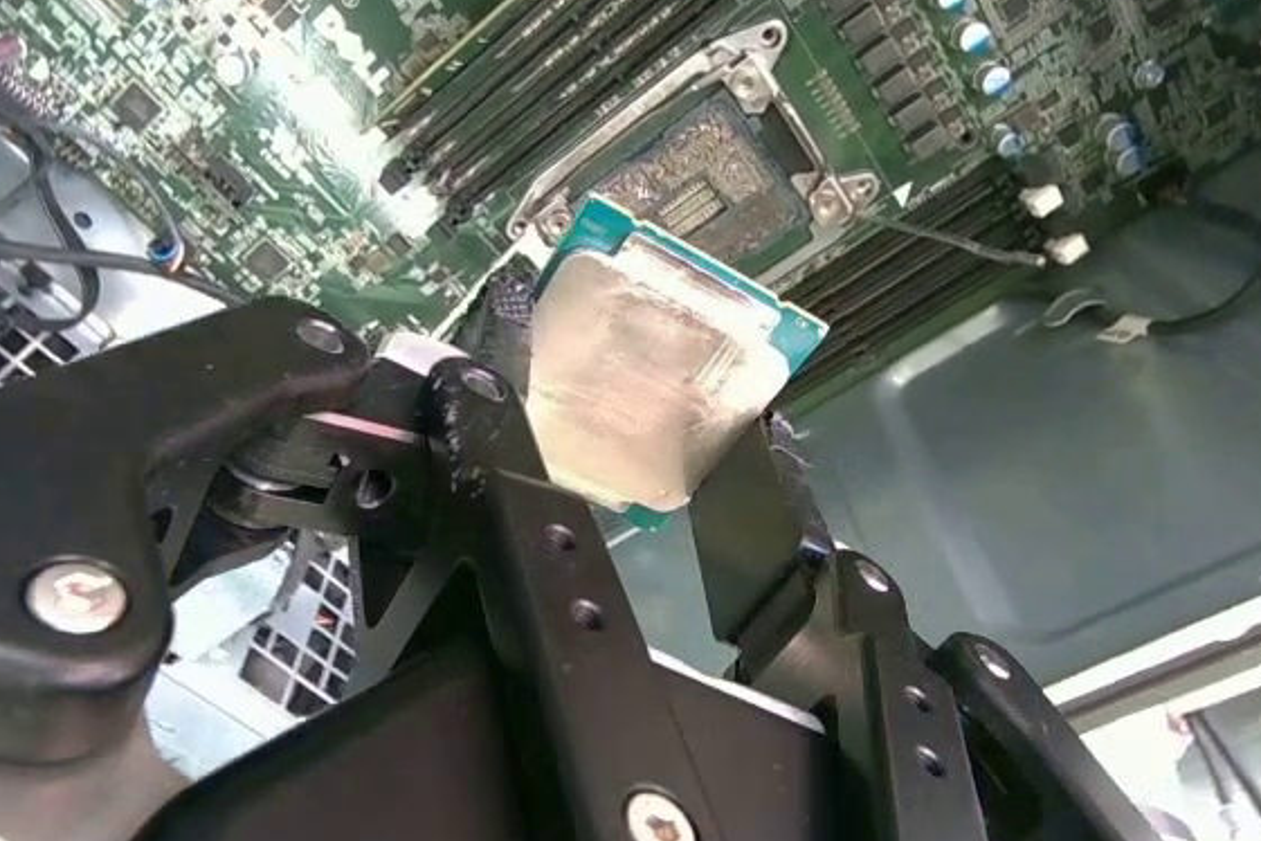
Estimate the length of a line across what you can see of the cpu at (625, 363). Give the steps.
Physical span ≈ 4.1 cm
Endpoints: (533, 310), (742, 430)
Apparent span = sqrt((742 - 533)^2 + (430 - 310)^2) = 241 px
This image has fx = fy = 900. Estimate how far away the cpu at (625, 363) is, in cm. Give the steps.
Depth = focal length * physical span / apparent span = 900 * 4.1 / 241 = 15.3 cm
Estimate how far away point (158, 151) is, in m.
0.277
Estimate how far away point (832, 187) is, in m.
0.275
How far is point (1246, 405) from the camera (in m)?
0.220
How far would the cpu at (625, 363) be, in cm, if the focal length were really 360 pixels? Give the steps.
Depth = focal length * physical span / apparent span = 360 * 4.1 / 241 = 6.1 cm
